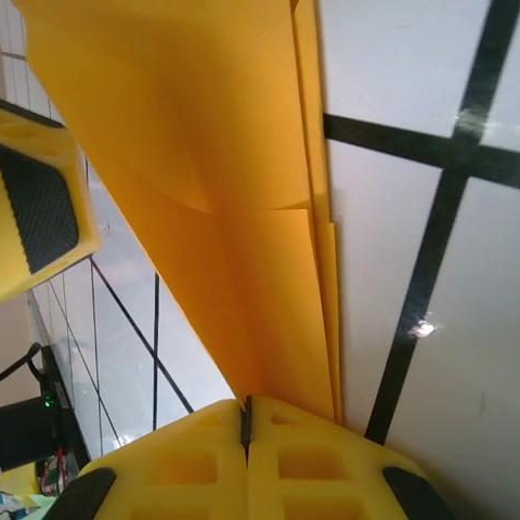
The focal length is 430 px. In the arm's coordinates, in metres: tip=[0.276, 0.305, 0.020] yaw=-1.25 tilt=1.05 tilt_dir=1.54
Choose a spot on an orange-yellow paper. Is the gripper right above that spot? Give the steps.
Orange-yellow paper: at (189, 98)
Where the gripper would land: (283, 410)
Offset right in the picture ≈ -0.013 m
Offset up in the picture ≈ 0.070 m
Picture right, in the arm's axes = (cos(yaw), sin(yaw)) = (cos(-1.25), sin(-1.25)) = (0.315, -0.949)
Picture up, in the arm's axes = (-sin(yaw), cos(yaw)) = (0.949, 0.315)
Move = offset right × picture right + offset up × picture up = -0.013 × (0.315, -0.949) + 0.070 × (0.949, 0.315) = (0.062, 0.034) m
Target = tip + move = (0.276, 0.305) + (0.062, 0.034) = (0.338, 0.339) m
Length of the move = √(0.062² + 0.034²) = 0.071 m
Lined up (within 0.02 m)? 0.071 ≥ 0.02, so no
